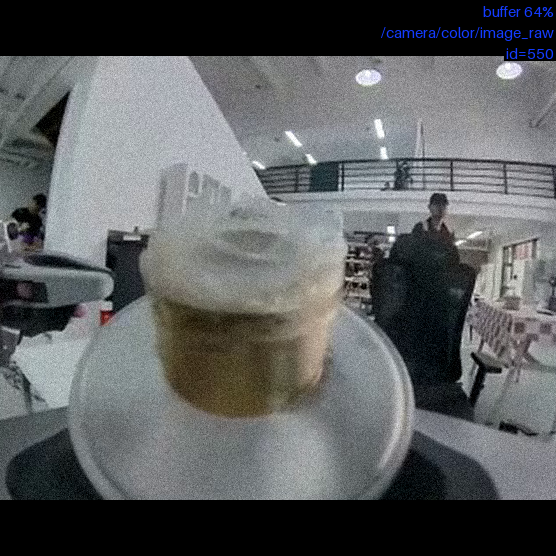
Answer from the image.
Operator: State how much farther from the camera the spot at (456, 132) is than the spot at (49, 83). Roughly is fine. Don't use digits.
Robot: twelve feet
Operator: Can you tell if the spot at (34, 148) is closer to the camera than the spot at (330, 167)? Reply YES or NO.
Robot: YES
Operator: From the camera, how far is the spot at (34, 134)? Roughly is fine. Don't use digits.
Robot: eight feet
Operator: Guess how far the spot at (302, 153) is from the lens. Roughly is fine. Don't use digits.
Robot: twenty-five feet
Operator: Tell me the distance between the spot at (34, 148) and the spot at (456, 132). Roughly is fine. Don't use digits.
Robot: twenty-eight feet
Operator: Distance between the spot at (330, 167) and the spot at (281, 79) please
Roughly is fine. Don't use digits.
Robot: nine feet
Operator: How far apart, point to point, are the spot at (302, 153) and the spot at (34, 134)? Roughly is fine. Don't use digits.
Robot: twenty-two feet
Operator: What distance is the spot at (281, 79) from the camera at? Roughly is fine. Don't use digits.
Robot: twenty feet
